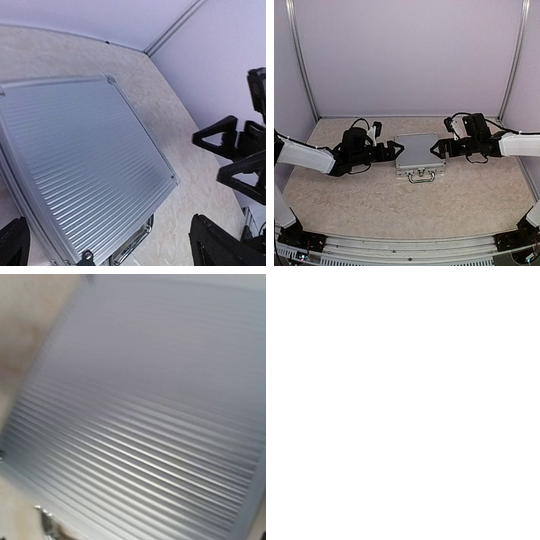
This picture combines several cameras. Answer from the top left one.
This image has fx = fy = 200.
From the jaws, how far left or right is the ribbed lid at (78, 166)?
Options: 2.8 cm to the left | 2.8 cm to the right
2.8 cm to the left
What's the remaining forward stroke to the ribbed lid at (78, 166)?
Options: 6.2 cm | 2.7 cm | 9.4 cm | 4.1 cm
9.4 cm
